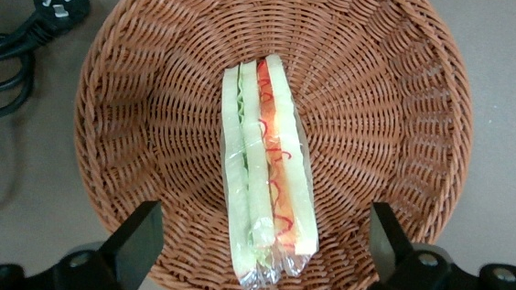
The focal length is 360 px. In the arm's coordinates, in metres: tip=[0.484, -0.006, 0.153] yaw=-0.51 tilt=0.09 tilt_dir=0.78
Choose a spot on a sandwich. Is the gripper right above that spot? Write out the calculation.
Sandwich: pixel (266, 164)
Where the gripper would land: (272, 173)
Offset right in the picture ≈ -0.004 m
Offset up in the picture ≈ 0.005 m
Picture right, in the arm's axes = (cos(yaw), sin(yaw)) = (cos(-0.51), sin(-0.51)) = (0.873, -0.488)
Picture up, in the arm's axes = (-sin(yaw), cos(yaw)) = (0.488, 0.873)
Move = offset right · picture right + offset up · picture up = -0.004 · (0.873, -0.488) + 0.005 · (0.488, 0.873) = (-0.001, 0.006) m
New position = tip + move = (0.484, -0.006) + (-0.001, 0.006) = (0.483, 0.000) m
Length of the move = √((-0.001)² + 0.006²) = 0.006 m
Lined up (within 0.02 m)? 0.006 < 0.02, so yes
